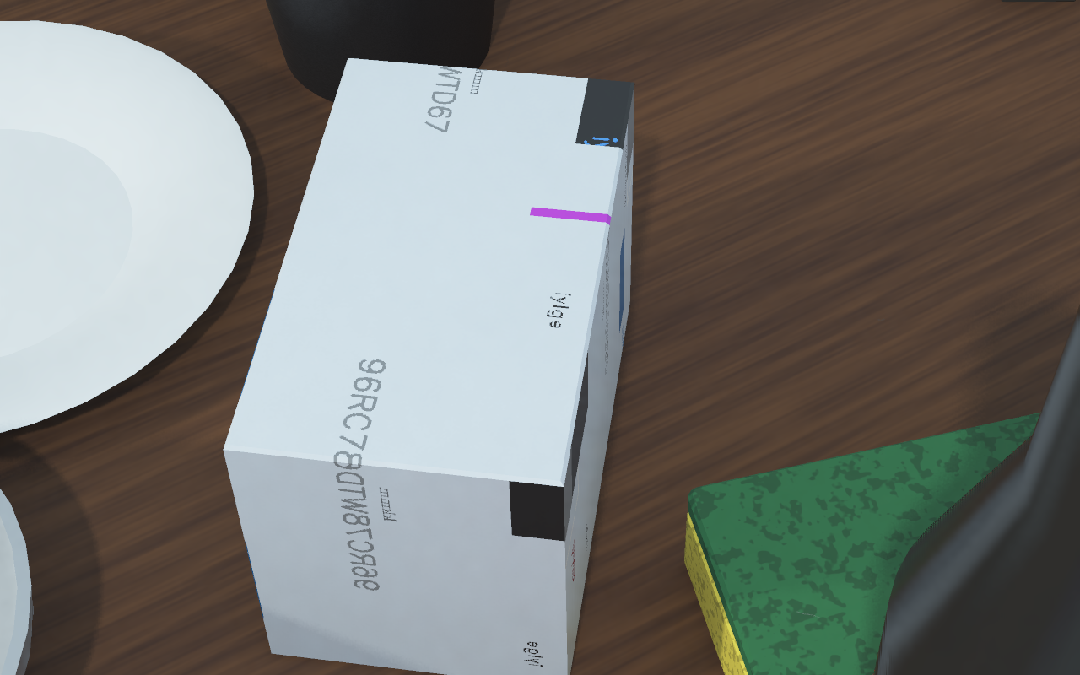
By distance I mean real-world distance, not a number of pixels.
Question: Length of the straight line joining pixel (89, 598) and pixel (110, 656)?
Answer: 1.8 cm

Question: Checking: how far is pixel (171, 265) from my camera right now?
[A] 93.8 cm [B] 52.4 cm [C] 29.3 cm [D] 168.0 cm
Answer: B

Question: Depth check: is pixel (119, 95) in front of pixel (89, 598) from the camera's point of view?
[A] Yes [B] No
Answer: B

